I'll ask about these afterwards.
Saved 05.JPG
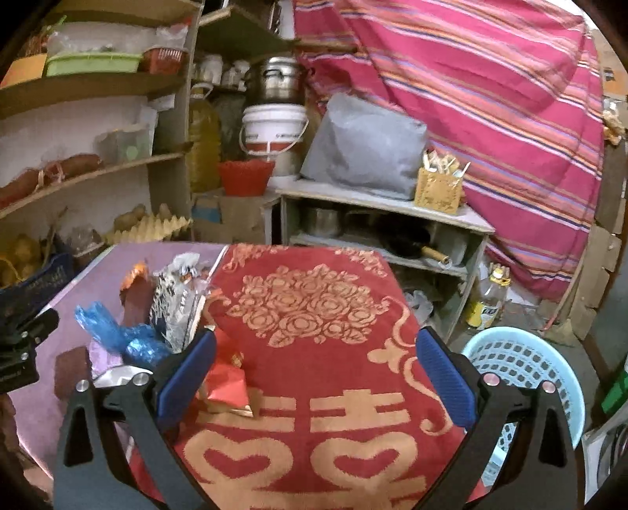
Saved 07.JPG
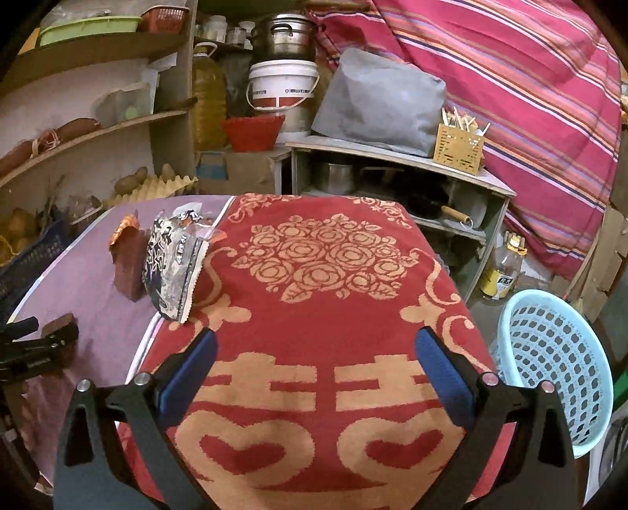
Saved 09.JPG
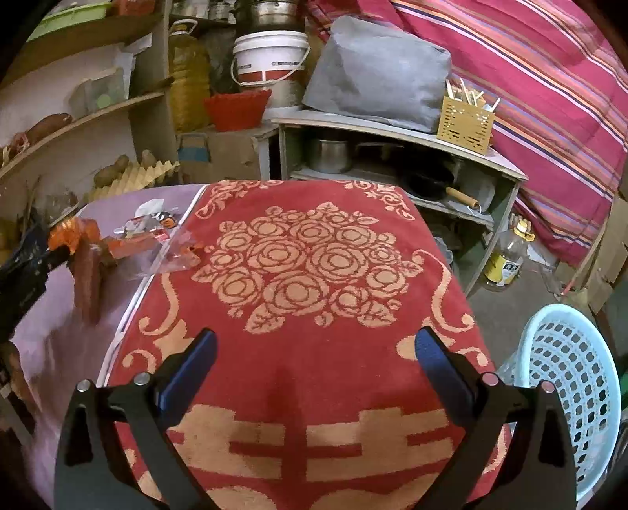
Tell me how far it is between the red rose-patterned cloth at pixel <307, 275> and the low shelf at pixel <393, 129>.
55.8 cm.
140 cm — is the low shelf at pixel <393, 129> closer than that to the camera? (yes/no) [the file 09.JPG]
Yes.
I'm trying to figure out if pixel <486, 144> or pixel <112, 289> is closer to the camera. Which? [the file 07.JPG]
Pixel <112, 289>.
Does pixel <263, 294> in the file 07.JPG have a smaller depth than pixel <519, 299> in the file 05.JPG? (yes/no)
Yes.
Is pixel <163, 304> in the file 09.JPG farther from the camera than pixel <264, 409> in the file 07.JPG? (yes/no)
Yes.
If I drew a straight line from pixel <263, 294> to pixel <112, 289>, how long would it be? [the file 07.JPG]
21.5 cm.
